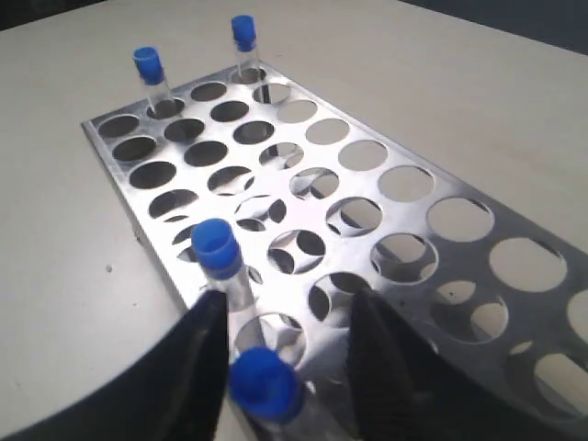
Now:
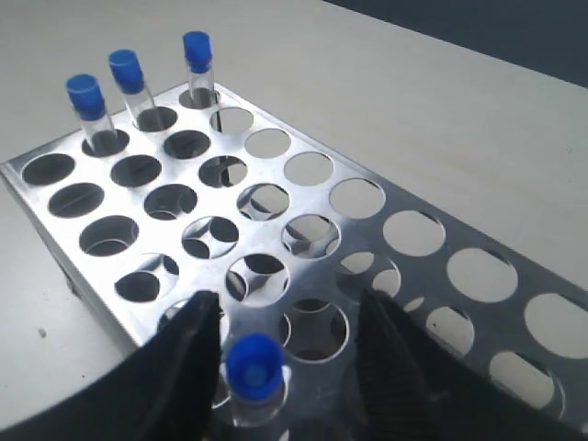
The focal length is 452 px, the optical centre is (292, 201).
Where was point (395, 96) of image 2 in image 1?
[465, 90]
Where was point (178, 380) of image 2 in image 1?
on the gripper
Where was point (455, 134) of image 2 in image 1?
[523, 128]
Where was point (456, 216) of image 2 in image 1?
[508, 205]
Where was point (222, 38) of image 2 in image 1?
[302, 38]
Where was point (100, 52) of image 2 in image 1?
[192, 52]
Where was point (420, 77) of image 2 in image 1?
[495, 73]
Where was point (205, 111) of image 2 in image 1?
[255, 86]
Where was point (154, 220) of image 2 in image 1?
[192, 170]
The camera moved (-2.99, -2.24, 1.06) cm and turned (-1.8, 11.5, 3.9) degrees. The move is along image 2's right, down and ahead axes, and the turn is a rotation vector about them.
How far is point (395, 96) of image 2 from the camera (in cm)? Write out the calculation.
Match in image 1: (465, 90)
Lens distortion: small
Without the rotation = (465, 90) rotated by (1.8, -11.5, -3.9) degrees = (360, 73)
Parallax in x = 360 - 395 = -35 px
Pixels from centre = 360 - 292 = 68 px
Depth = (focal length * move right - pixels from centre * move ahead) / parallax = (452 * (-2.99) - 68 * 1.06) / (-35) = (-1351.48 - 72.08) / (-35) = -1423.56 / (-35) = 40.7 cm
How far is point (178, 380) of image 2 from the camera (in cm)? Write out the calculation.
Match in image 1: it moves with the camera, so can't triangulate
Depth by eye ≈ 7.6 cm
